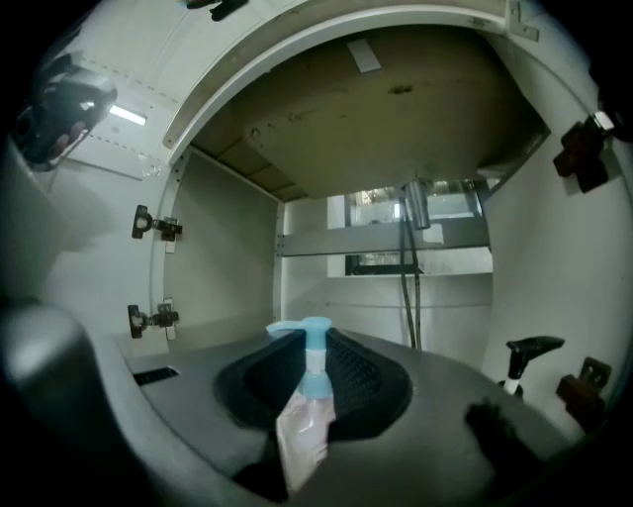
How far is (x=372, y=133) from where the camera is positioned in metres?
0.178

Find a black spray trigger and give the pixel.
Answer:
(530, 348)

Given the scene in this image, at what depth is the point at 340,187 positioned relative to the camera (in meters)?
0.337

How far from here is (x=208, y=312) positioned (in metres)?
0.313

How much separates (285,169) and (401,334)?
0.560 m

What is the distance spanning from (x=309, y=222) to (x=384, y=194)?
19.88 inches

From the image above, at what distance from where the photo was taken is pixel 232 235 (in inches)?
15.58

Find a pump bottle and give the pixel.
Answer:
(302,422)

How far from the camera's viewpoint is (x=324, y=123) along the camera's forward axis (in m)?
0.170

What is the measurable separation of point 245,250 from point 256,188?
0.729 feet

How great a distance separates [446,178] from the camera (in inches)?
9.62

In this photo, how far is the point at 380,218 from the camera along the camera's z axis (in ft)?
2.572

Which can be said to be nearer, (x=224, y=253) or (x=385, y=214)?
(x=224, y=253)

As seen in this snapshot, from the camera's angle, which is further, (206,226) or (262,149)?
(206,226)

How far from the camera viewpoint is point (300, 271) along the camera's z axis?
57.2 cm

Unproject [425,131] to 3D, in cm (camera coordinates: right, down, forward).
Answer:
(15.6, -18.0, 15.2)

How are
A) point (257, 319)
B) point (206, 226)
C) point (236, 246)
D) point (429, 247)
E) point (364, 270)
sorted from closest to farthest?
point (206, 226) → point (429, 247) → point (236, 246) → point (257, 319) → point (364, 270)

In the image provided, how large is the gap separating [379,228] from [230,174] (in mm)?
475

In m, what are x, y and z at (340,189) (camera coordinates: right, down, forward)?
(0.054, -0.159, 0.347)
